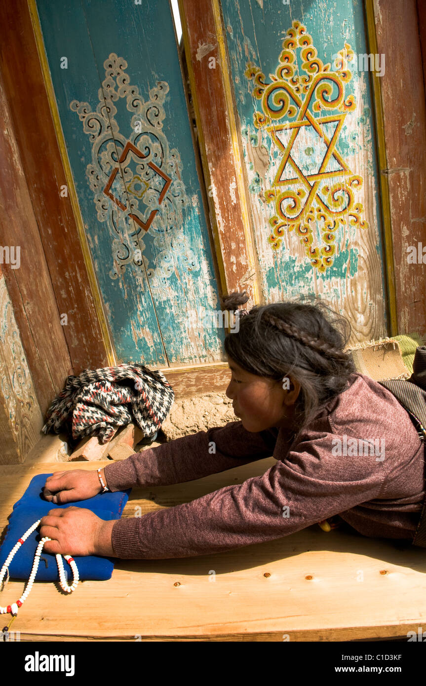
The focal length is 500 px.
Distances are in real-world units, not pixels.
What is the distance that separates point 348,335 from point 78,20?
2.46 m

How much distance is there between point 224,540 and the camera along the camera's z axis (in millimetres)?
1536

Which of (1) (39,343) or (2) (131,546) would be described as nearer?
(2) (131,546)

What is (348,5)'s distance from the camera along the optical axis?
2855mm

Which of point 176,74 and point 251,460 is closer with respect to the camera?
point 251,460

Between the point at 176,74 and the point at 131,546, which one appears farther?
the point at 176,74

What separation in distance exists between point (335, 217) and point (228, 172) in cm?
74

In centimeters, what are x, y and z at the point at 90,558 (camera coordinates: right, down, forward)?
(-41, 72, 168)

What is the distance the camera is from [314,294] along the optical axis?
337 cm

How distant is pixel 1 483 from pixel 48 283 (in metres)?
1.40

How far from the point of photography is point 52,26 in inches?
115

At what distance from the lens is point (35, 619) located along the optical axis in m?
1.56

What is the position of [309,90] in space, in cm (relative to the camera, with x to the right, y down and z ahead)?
(57, -150, 298)

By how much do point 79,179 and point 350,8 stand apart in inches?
73.7

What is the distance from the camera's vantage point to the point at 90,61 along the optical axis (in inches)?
117

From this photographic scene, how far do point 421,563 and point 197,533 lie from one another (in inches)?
28.3

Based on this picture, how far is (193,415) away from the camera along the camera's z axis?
3264 mm

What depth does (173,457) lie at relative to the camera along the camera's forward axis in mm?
2008

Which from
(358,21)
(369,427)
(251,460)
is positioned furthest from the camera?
(358,21)

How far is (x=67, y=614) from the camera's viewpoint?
1565 millimetres

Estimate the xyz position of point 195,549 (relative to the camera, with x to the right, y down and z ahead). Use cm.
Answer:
(-6, 65, 158)

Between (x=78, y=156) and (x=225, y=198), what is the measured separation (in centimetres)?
96

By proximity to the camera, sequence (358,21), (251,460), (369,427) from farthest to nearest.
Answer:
1. (358,21)
2. (251,460)
3. (369,427)
